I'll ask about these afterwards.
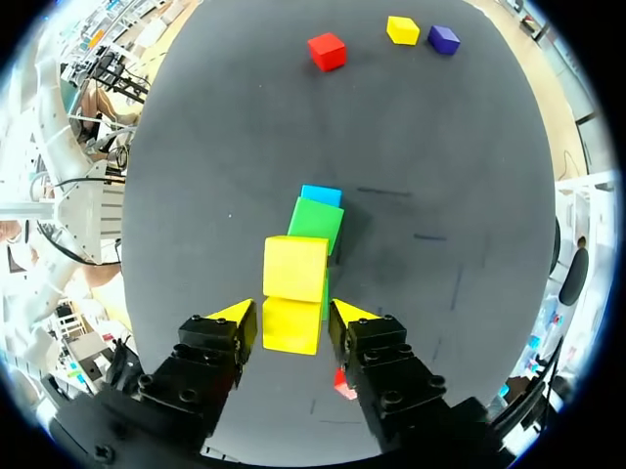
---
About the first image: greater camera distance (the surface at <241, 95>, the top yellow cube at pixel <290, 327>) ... The surface at <241, 95>
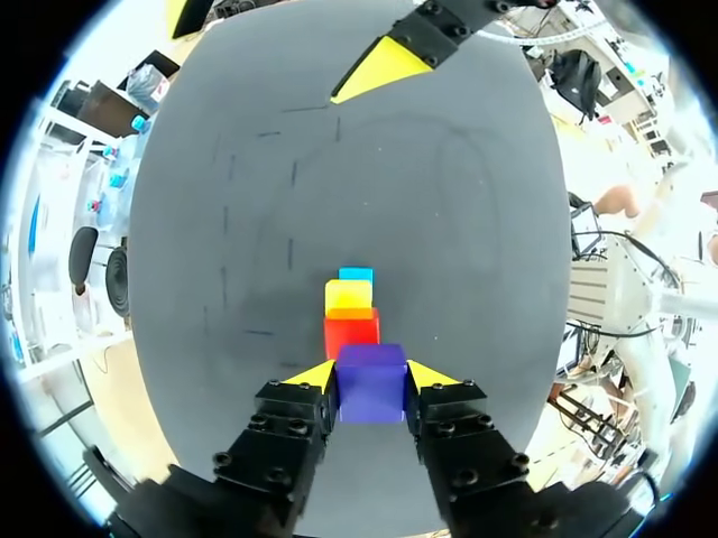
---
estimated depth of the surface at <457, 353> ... 25.2cm
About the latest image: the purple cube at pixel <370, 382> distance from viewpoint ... 9.6cm
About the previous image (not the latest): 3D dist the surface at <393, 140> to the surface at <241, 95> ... 17.2cm
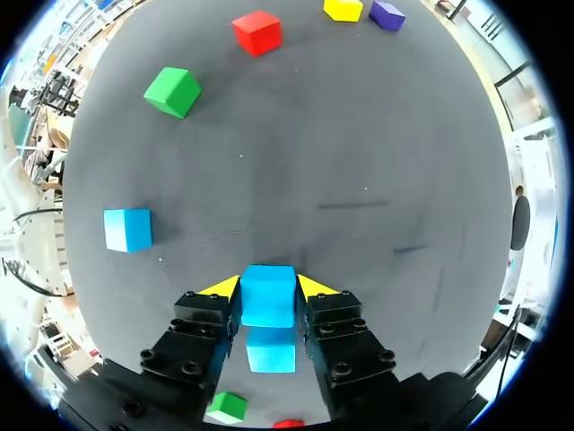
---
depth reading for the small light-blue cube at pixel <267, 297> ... 8.9cm
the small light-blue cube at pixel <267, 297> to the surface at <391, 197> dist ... 10.5cm
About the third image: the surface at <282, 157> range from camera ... 12.2cm
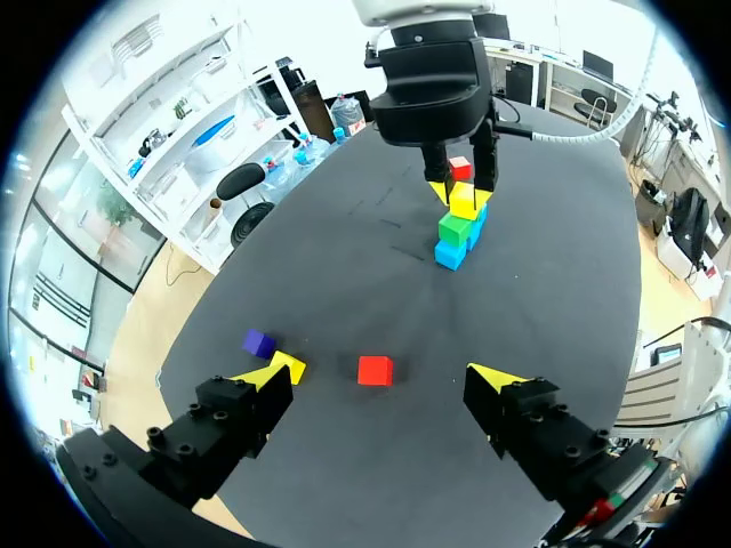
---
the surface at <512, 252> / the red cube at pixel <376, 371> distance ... 23.2cm
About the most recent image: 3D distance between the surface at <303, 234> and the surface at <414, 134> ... 31.1cm
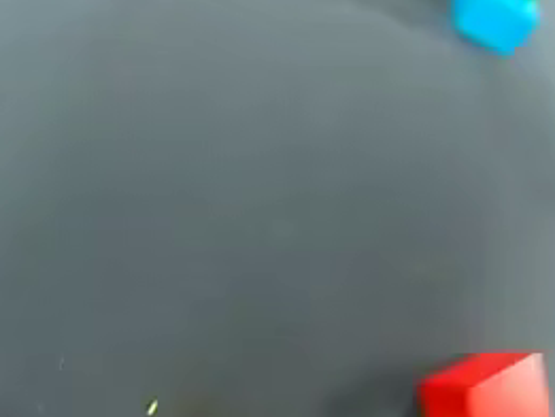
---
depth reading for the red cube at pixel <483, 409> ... 10.9cm
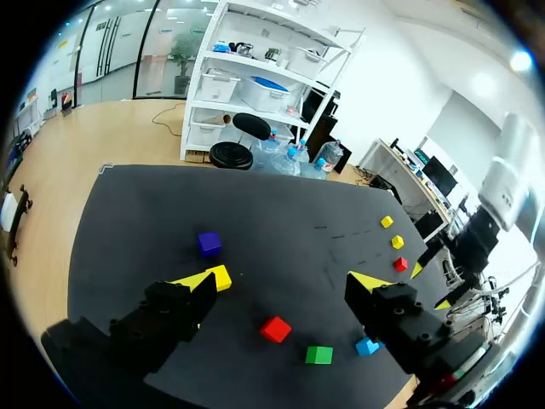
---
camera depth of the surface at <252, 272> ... 28.6cm
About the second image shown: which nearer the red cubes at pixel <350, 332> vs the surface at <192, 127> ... The red cubes at pixel <350, 332>
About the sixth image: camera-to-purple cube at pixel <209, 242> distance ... 25.8cm
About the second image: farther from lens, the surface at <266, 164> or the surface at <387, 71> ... The surface at <266, 164>
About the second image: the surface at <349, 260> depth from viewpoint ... 24.1cm
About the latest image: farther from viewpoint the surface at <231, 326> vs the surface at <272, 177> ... The surface at <272, 177>
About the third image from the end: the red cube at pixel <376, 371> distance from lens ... 23.2cm
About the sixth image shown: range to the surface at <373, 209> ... 61.2cm
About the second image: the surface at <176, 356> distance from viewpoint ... 23.3cm
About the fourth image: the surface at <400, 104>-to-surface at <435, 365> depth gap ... 13.7cm
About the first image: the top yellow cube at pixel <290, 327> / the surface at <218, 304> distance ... 14.4cm
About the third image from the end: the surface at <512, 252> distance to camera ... 28.9cm
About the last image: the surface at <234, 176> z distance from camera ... 42.3cm
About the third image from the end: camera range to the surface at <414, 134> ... 12.0cm
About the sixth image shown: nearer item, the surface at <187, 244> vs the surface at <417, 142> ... The surface at <187, 244>
